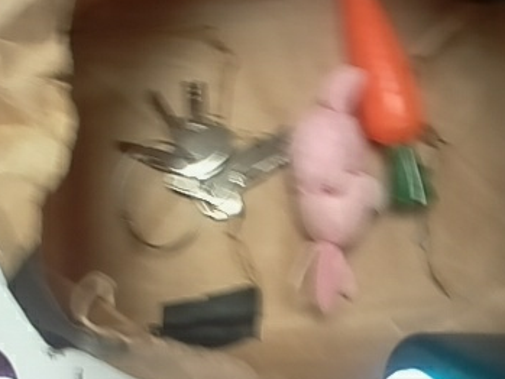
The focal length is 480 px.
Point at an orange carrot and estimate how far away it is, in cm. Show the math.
Pixel: (391, 106)
Endpoints: (350, 58), (401, 48)
Apparent span = √((401 − 350)² + (58 − 48)²) = 52 px
Physical span ≈ 2.5 cm
Distance from the camera = focal length × physical span ÷ apparent span = 480 × 2.5 ÷ 52 = 23.1 cm
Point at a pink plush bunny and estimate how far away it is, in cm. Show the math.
Pixel: (339, 196)
Endpoints: (325, 81), (352, 295)
Apparent span = √((352 − 325)² + (295 − 81)²) = 216 px
Physical span ≈ 10.4 cm
Distance from the camera = focal length × physical span ÷ apparent span = 480 × 10.4 ÷ 216 = 23.1 cm
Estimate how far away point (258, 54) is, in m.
0.250
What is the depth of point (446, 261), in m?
0.240
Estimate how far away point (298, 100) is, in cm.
24.9
